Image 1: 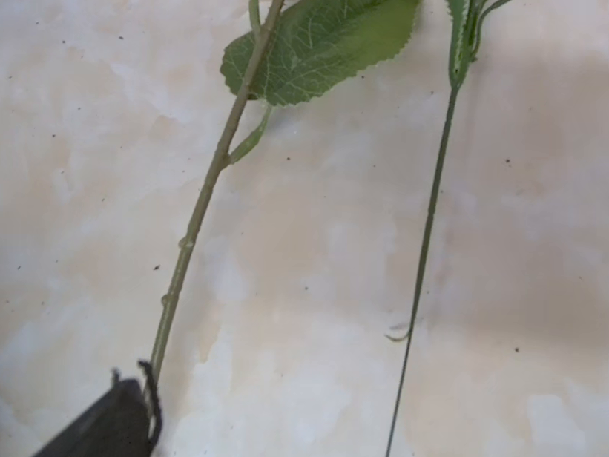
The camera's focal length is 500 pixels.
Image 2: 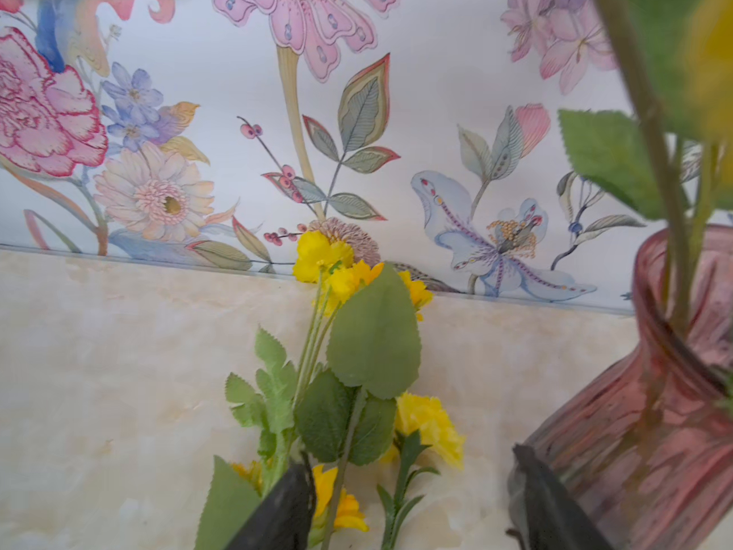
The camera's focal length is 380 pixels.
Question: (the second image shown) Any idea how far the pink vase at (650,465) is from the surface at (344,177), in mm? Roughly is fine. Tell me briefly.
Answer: About 313 mm apart.

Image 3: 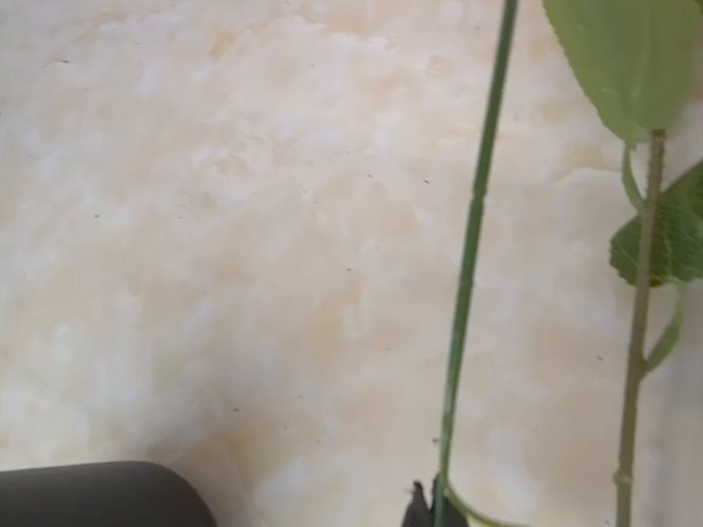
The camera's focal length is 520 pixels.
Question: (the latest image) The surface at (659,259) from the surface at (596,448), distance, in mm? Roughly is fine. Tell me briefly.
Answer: 61 mm

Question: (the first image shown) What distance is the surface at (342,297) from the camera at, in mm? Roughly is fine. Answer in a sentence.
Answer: I'd estimate 190 mm.

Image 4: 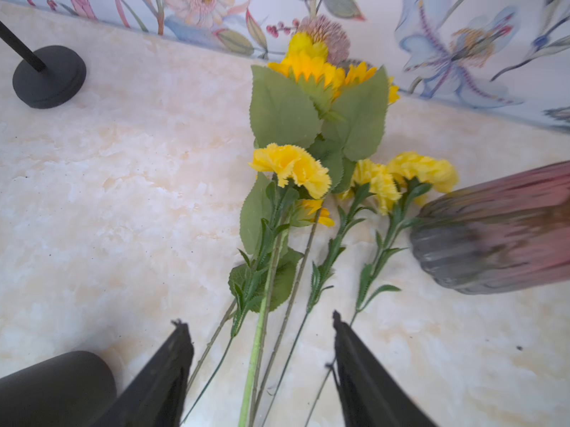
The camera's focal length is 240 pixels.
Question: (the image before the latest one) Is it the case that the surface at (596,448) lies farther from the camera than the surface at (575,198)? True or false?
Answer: false

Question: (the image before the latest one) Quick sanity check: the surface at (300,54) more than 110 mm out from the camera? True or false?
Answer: true

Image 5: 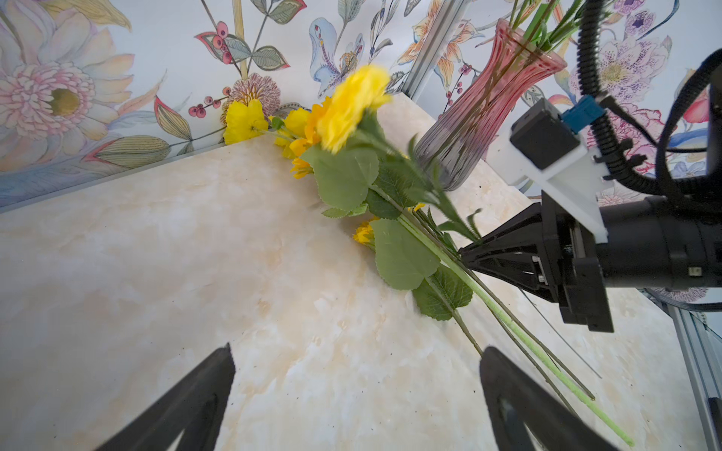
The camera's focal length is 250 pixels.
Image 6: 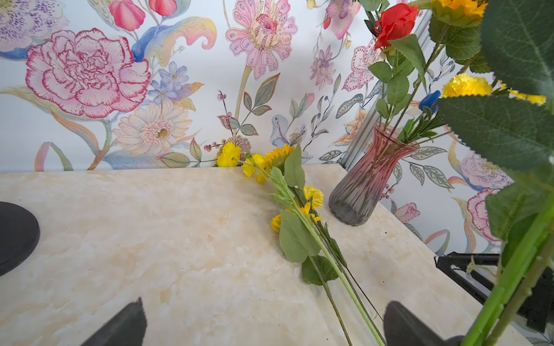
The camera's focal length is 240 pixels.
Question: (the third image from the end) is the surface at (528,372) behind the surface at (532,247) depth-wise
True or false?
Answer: true

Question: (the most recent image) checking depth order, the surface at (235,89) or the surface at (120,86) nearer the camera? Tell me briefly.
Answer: Looks like the surface at (120,86).

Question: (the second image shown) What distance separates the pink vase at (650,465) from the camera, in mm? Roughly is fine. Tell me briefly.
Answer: Roughly 166 mm.

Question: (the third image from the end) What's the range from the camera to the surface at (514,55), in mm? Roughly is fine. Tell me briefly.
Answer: Roughly 313 mm.

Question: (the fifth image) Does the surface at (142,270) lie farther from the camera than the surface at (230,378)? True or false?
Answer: true

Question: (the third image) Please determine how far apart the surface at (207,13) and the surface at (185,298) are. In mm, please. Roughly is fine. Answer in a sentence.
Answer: I'd say 161 mm.

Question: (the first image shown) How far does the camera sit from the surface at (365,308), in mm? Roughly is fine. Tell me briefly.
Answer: Estimated at 187 mm.

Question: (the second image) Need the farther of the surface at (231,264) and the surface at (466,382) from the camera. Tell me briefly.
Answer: Probably the surface at (231,264).

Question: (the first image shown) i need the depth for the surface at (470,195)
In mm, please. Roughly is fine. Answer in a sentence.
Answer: It's roughly 179 mm from the lens.

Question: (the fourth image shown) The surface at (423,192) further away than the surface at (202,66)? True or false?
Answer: false

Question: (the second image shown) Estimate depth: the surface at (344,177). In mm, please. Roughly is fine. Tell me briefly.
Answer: About 375 mm.

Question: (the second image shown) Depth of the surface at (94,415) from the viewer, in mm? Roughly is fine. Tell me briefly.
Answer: Close to 343 mm.

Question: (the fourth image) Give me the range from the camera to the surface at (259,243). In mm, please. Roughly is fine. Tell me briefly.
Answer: Maybe 272 mm.

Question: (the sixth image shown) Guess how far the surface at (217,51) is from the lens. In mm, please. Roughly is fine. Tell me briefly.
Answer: 450 mm or so.

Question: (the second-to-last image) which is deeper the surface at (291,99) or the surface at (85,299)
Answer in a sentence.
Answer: The surface at (291,99) is further away.

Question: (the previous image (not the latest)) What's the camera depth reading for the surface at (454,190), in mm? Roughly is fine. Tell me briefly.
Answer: About 456 mm from the camera.

